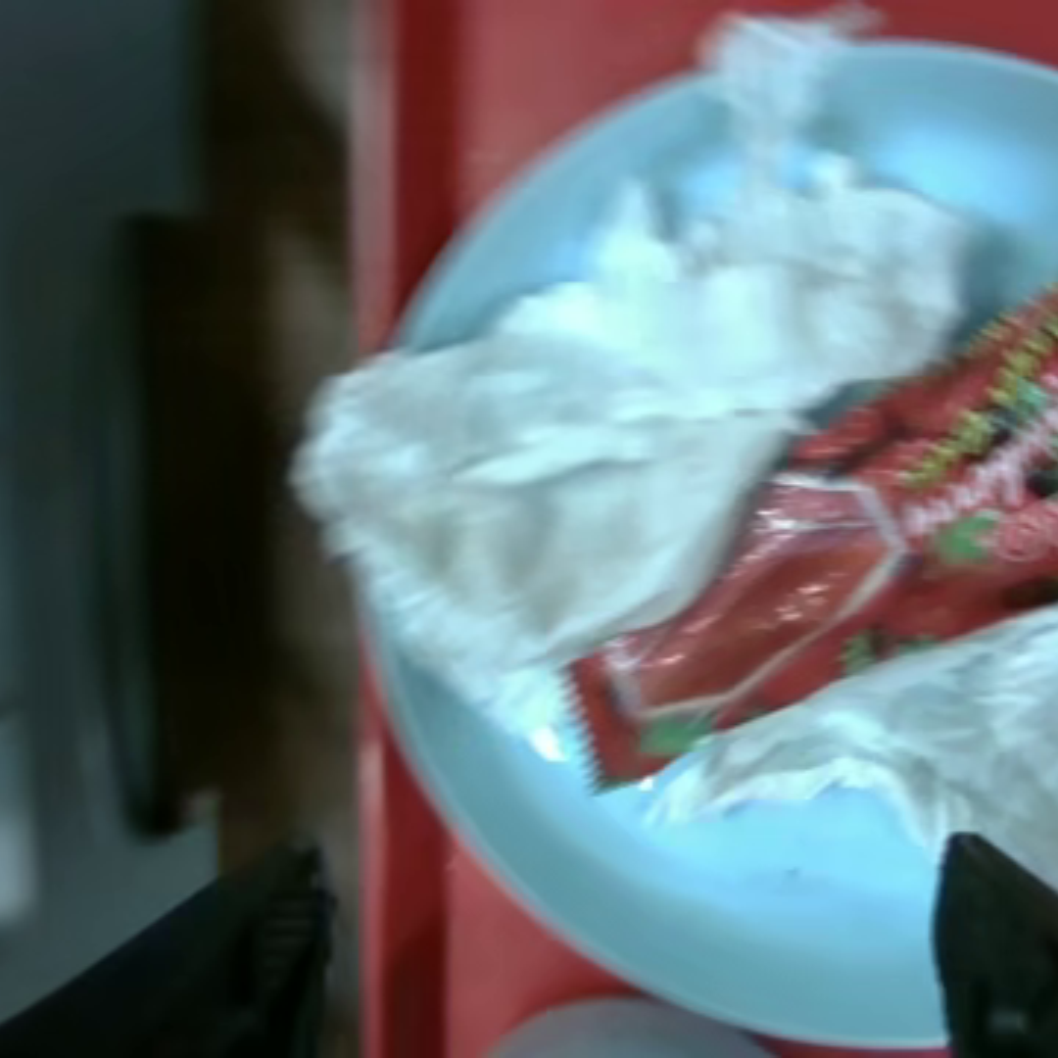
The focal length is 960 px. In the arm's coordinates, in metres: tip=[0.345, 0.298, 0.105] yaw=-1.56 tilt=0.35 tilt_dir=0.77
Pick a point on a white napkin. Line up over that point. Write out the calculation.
White napkin: pixel (1041, 736)
Where the gripper would land: (750, 633)
Gap right in the image: about 0.054 m
Gap up in the image: about -0.017 m
Image right, in the arm's axes = (cos(yaw), sin(yaw)) = (cos(-1.56), sin(-1.56)) = (0.011, -1.000)
Image up, in the arm's axes = (-sin(yaw), cos(yaw)) = (1.000, 0.011)
Move = gap right * image right + gap up * image up = 0.054 * (0.011, -1.000) + (-0.017) * (1.000, 0.011) = (-0.016, -0.054) m
Target = tip + move = (0.345, 0.298) + (-0.016, -0.054) = (0.329, 0.244) m
Distance to move = sqrt((-0.016)^2 + (-0.054)^2) = 0.056 m
Lined up to begin with (within 0.02 m)? 0.056 >= 0.02, so no
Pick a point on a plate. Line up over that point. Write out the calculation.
Plate: pixel (753, 912)
Where the gripper would land: (750, 633)
Gap right in the image: about 0.001 m
Gap up in the image: about -0.068 m
Image right, in the arm's axes = (cos(yaw), sin(yaw)) = (cos(-1.56), sin(-1.56)) = (0.011, -1.000)
Image up, in the arm's axes = (-sin(yaw), cos(yaw)) = (1.000, 0.011)
Move = gap right * image right + gap up * image up = 0.001 * (0.011, -1.000) + (-0.068) * (1.000, 0.011) = (-0.068, -0.002) m
Target = tip + move = (0.345, 0.298) + (-0.068, -0.002) = (0.277, 0.296) m
Distance to move = sqrt((-0.068)^2 + (-0.002)^2) = 0.068 m
Lined up to begin with (within 0.02 m)? 0.068 >= 0.02, so no
